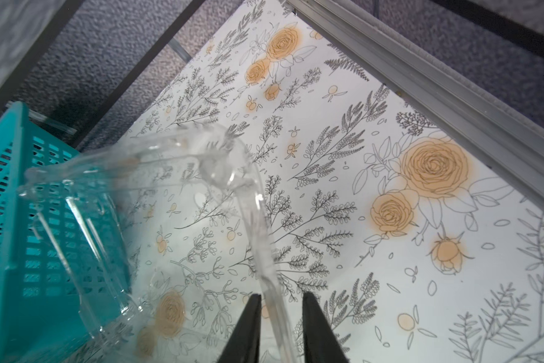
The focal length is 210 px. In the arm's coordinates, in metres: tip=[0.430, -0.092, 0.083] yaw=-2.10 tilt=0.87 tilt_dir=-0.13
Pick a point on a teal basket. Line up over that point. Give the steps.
Teal basket: at (31, 328)
Where the gripper would land: (318, 288)
Gap right in the picture ≈ -0.195 m
Gap up in the picture ≈ -0.029 m
Picture right, in the arm's axes = (cos(yaw), sin(yaw)) = (cos(-2.10), sin(-2.10)) = (-0.505, -0.863)
Picture up, in the arm's axes = (-sin(yaw), cos(yaw)) = (0.863, -0.505)
Move = gap right × picture right + gap up × picture up = -0.195 × (-0.505, -0.863) + (-0.029) × (0.863, -0.505) = (0.073, 0.183) m
Goal = tip + move = (0.430, -0.092) + (0.073, 0.183) = (0.503, 0.091) m
Length of the move = √(0.073² + 0.183²) = 0.197 m
Lined up to begin with (within 0.02 m)? 0.197 ≥ 0.02, so no
